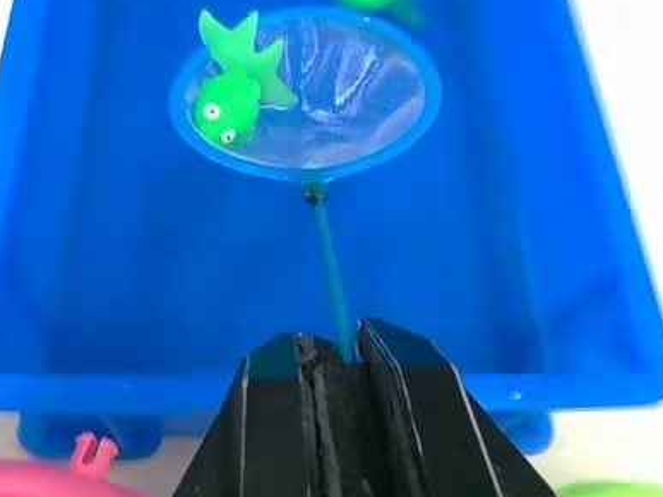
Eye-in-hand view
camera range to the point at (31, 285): 20.3 cm
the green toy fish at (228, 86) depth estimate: 19.6 cm
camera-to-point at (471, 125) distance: 29.6 cm
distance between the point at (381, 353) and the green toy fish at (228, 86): 13.7 cm
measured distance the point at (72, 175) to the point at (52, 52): 4.3 cm
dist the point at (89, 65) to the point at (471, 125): 16.1 cm
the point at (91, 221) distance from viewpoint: 24.6 cm
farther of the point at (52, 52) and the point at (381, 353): The point at (52, 52)
